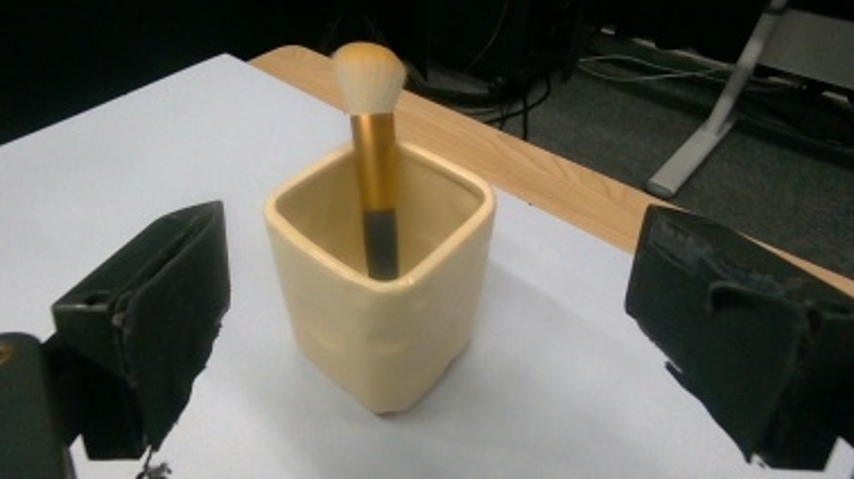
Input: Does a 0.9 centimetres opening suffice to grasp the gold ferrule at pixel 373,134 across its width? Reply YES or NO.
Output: NO
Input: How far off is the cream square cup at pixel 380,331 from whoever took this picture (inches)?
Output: 7.6 inches
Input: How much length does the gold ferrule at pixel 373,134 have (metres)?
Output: 0.043 metres
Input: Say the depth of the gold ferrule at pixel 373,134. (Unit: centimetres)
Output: 23.0 centimetres
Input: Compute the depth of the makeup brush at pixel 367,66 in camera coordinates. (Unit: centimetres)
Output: 21.9 centimetres
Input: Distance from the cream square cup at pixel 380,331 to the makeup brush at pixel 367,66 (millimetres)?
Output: 114 millimetres
